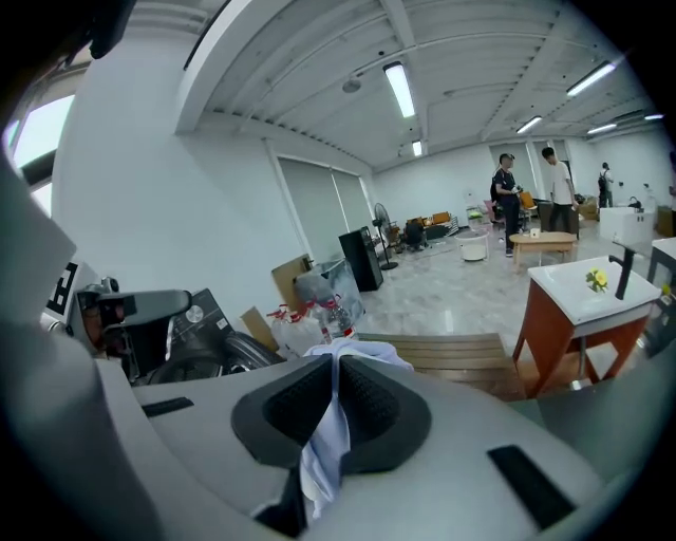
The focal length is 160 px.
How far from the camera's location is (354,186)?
13.596 ft

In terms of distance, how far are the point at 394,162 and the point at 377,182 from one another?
2.864ft

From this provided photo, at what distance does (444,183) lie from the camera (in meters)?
3.964

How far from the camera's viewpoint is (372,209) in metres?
4.867

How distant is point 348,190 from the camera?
379.3cm

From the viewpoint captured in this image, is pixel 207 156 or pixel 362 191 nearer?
pixel 207 156

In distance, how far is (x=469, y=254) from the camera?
7.557ft

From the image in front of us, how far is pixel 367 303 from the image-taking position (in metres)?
2.314

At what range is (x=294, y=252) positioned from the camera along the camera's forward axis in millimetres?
1957

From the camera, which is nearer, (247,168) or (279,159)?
(247,168)

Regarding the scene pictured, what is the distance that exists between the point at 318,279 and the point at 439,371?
1.295 meters

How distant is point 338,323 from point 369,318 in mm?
738

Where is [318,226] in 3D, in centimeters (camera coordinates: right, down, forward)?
(-33.1, -81.6, 267.3)

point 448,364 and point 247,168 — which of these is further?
point 247,168

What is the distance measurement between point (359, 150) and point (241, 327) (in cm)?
428.0

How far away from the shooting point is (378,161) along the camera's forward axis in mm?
4360

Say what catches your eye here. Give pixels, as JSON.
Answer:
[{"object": "cloth", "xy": [322, 466]}]

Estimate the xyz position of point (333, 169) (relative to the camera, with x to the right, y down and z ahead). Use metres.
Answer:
(-0.102, -2.423, 3.312)
